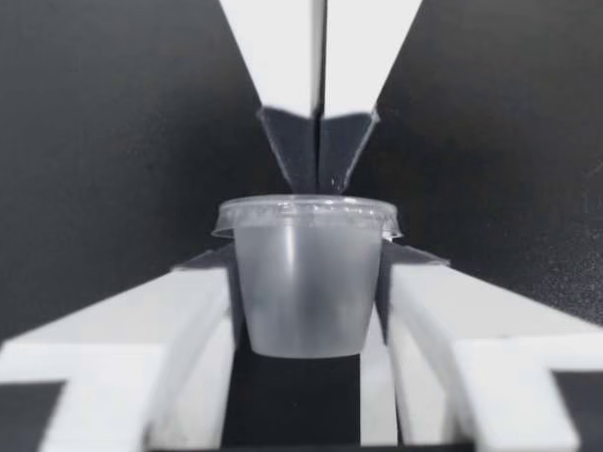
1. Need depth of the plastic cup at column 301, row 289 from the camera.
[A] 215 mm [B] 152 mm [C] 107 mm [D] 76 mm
C
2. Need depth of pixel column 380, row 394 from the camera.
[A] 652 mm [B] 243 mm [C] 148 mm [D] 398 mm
C
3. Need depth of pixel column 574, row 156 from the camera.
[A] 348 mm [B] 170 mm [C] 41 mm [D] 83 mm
B
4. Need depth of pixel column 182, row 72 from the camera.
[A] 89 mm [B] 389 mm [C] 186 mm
C
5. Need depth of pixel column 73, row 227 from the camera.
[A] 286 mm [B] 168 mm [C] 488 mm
B
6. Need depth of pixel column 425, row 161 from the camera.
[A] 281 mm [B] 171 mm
B
